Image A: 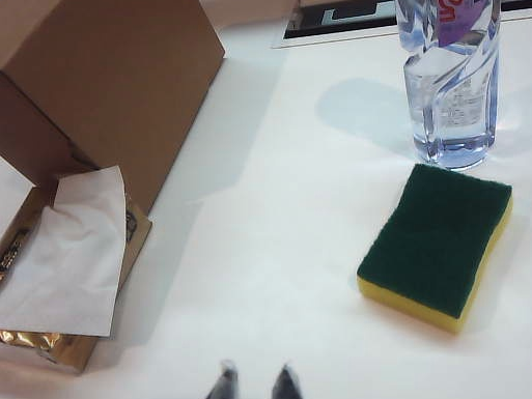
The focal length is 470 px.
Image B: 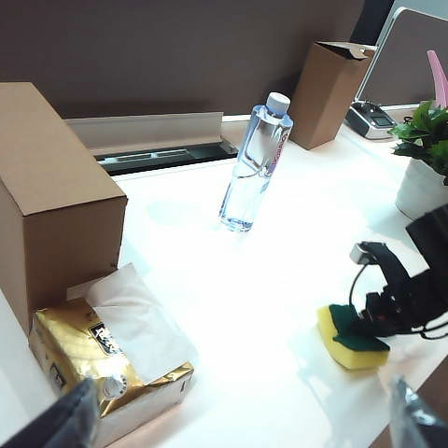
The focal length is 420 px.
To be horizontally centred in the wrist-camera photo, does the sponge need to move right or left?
left
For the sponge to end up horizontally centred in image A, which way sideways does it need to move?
left
